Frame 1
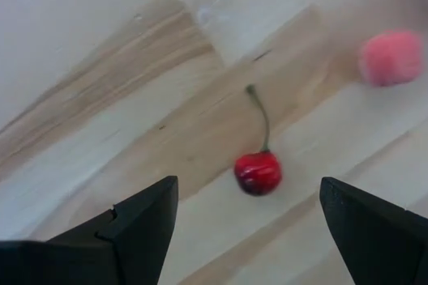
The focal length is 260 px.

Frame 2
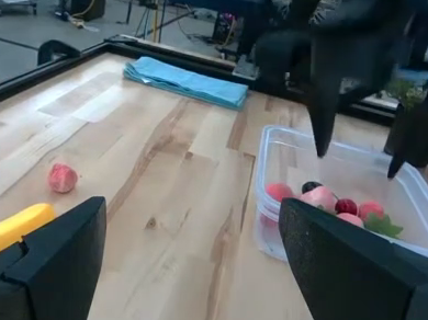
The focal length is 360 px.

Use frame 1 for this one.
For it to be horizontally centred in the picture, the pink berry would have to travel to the left.
